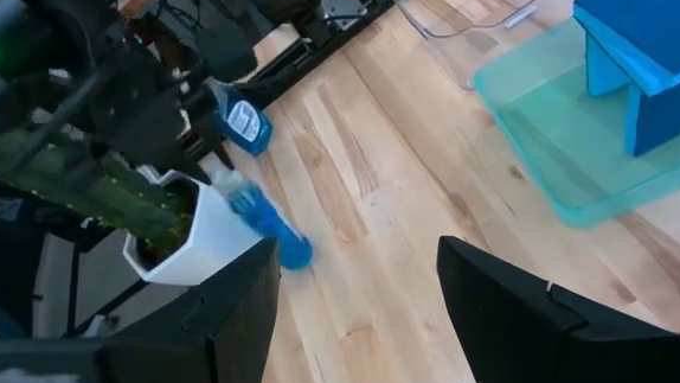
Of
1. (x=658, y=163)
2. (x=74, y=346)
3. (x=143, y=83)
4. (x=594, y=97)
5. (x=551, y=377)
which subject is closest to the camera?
(x=74, y=346)

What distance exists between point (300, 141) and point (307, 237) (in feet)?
0.539

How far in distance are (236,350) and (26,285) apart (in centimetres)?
312.9

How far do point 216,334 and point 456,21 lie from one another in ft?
1.909

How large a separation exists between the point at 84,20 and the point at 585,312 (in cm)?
31.6

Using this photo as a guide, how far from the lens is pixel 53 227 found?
27.83 inches

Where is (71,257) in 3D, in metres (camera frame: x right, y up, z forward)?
(-1.768, -0.437, 2.472)

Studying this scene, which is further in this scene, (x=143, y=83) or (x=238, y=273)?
(x=143, y=83)

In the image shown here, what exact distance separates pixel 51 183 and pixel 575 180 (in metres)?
0.489

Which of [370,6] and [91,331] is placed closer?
[370,6]

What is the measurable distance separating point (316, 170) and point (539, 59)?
0.306 m

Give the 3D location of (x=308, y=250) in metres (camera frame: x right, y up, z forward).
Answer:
(-0.039, -0.073, 0.476)

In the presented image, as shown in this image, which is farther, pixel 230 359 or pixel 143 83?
pixel 143 83

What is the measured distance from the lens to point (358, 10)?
624mm

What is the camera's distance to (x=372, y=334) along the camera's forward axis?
41.4cm

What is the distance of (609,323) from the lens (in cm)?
6.1

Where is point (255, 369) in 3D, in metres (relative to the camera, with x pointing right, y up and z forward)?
(-0.018, -0.038, 0.081)

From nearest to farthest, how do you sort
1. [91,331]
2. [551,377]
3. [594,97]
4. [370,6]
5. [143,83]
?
1. [551,377]
2. [143,83]
3. [594,97]
4. [370,6]
5. [91,331]

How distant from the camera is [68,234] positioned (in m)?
0.731

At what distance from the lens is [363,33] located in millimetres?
636

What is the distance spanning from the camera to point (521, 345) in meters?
0.069

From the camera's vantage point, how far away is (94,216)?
0.392 m

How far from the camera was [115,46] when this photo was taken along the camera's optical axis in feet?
0.877
